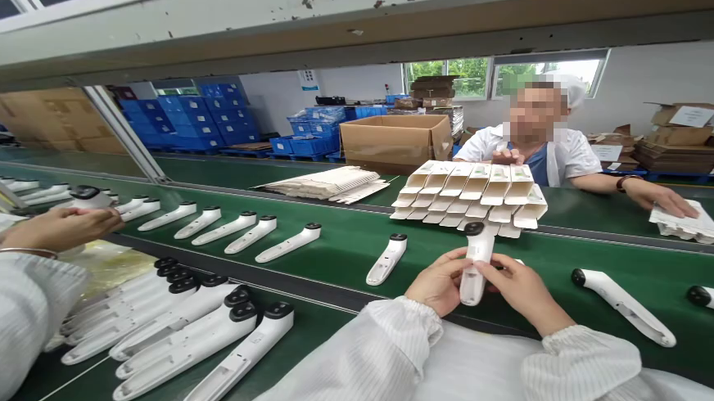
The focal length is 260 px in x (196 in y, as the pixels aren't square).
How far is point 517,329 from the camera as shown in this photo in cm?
29.7

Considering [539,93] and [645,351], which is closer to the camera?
[645,351]

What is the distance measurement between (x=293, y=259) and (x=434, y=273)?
33.3cm

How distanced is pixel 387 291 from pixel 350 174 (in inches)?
22.26

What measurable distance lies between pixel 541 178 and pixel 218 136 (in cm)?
574.2

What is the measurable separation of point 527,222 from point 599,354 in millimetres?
341

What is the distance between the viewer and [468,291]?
32.6 cm

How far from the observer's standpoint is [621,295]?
287 mm

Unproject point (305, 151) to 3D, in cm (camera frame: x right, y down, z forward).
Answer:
(-75.7, -100.7, 432.0)

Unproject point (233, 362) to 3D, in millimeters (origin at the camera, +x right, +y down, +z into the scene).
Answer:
(-142, 257, 348)

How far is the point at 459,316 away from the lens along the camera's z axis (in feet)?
1.121

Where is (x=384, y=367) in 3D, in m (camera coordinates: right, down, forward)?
(0.026, 0.207, 0.237)

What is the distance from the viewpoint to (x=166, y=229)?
2.586 feet

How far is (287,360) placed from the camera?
354 millimetres

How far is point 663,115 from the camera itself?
2.074m

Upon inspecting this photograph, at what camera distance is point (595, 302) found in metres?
0.321

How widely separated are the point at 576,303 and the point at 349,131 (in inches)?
41.70

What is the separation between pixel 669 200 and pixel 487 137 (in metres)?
0.596

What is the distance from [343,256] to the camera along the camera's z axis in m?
0.542
